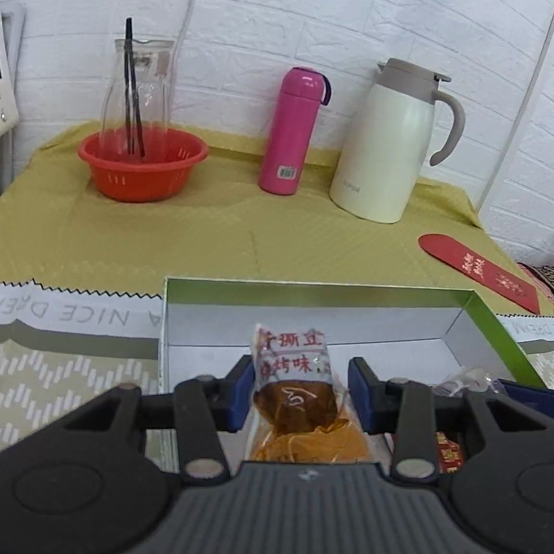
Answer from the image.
Prompt: Would you be wrong to say the white jug is in neither the centre nor the right of the picture?
Response: yes

Prompt: Would pushing the pink flask toward the red envelope send it rightward in this image?
Response: yes

Prompt: Drag the white jug horizontally toward the nearest side edge of the frame. Which of its sides is at the front, left or right?
Response: right

